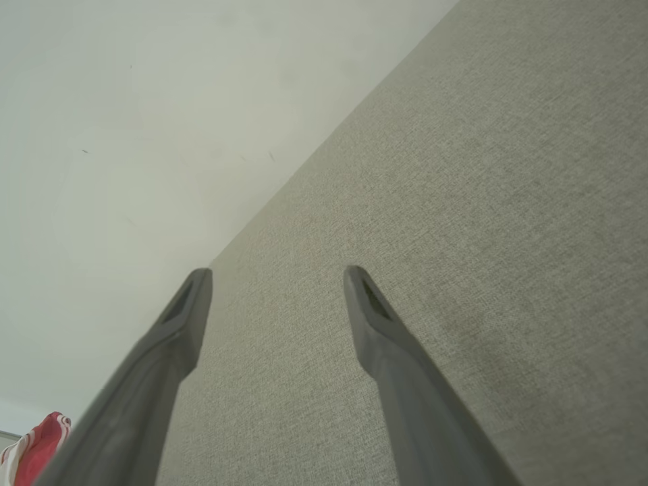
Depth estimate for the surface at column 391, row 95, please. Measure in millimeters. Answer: 332 millimeters
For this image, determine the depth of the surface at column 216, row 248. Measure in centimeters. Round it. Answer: 67 centimeters
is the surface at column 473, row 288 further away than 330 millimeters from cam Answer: no
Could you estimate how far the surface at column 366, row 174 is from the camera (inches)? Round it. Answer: 11 inches
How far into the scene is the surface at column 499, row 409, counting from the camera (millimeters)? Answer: 131 millimeters
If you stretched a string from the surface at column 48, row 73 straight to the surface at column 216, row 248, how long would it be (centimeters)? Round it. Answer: 39 centimeters
